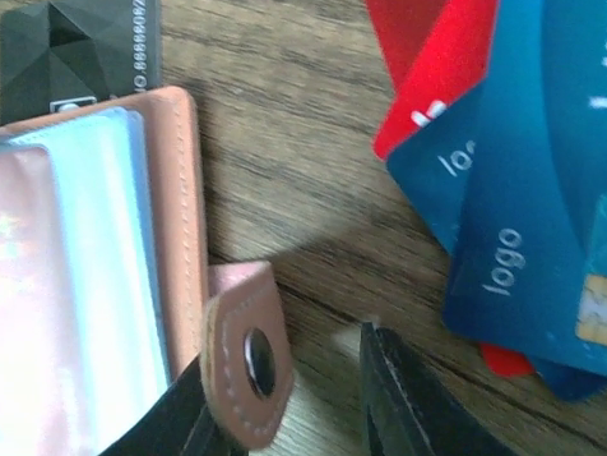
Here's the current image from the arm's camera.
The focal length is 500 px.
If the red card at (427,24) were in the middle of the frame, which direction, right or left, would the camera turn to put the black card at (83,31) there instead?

left

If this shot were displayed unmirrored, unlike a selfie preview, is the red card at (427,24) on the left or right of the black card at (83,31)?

right

